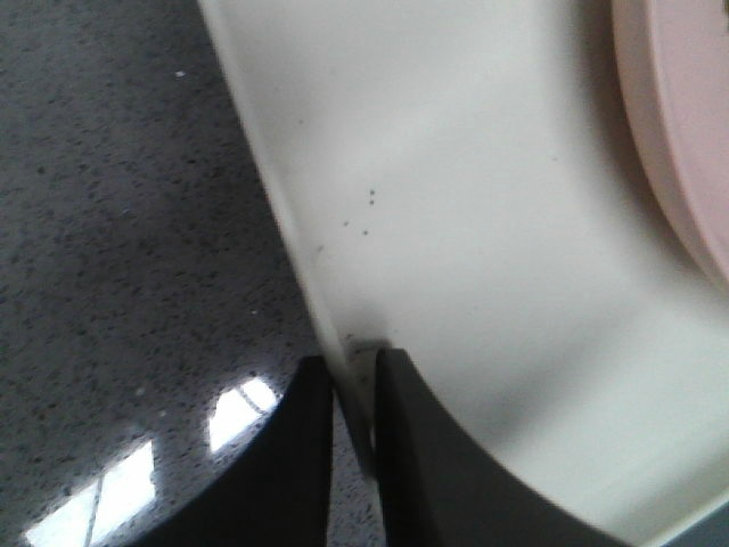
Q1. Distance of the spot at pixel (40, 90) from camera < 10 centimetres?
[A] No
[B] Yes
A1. A

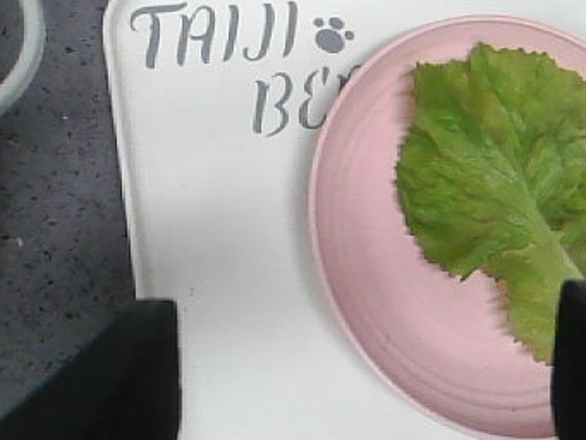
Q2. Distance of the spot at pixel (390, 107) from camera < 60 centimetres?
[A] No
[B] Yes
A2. B

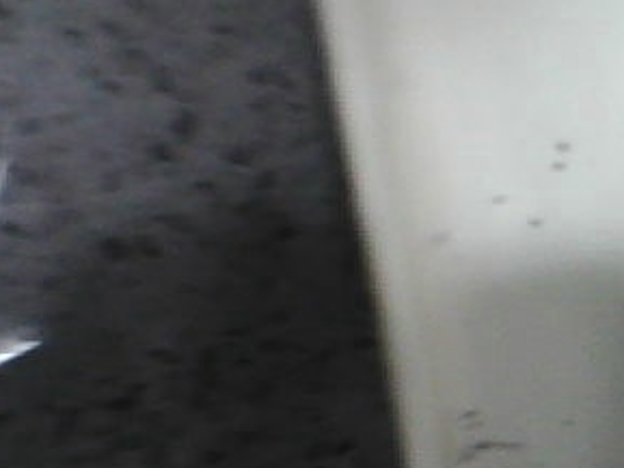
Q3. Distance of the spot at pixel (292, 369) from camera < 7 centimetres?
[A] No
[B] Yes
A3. A

